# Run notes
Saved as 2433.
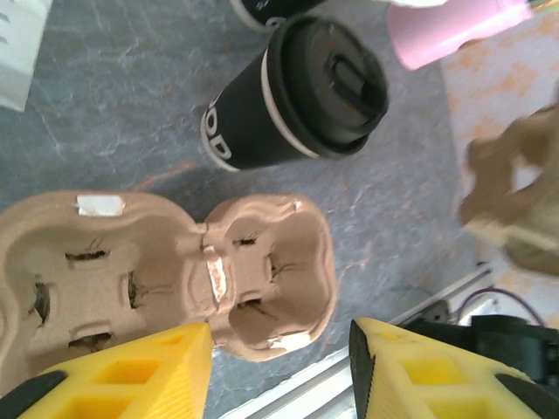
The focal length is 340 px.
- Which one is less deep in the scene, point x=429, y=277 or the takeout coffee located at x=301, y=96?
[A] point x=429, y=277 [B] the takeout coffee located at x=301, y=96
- B
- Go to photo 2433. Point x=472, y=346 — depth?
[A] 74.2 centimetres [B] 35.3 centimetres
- B
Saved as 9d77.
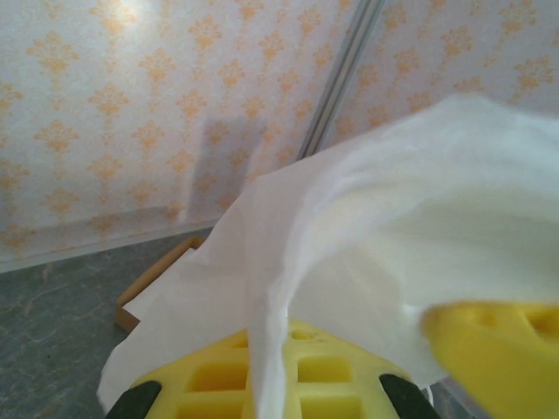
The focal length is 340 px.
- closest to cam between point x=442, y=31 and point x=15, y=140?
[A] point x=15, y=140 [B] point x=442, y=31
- A
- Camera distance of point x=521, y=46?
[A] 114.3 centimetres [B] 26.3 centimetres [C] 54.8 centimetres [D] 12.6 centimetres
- C
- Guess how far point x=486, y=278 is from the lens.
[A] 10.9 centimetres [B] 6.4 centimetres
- A
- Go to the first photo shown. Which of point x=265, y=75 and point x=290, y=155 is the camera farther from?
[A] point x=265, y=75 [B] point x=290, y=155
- B
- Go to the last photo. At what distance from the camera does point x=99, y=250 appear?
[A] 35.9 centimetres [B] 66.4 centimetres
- B
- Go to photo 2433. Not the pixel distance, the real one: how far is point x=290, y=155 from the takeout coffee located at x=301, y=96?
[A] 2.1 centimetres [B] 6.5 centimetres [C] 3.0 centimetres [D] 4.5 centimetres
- D
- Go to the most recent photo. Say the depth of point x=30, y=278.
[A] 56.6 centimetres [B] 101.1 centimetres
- A
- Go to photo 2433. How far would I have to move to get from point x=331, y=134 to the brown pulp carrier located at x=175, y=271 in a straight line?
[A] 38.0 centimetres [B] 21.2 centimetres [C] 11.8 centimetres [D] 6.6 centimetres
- C
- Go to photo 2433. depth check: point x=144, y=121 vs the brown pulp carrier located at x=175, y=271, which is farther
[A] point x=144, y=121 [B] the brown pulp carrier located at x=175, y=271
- A
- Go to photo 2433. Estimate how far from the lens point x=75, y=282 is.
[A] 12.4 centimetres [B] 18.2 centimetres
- B
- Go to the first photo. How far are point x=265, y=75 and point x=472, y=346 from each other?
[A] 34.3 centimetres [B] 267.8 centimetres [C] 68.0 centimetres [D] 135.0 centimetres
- A
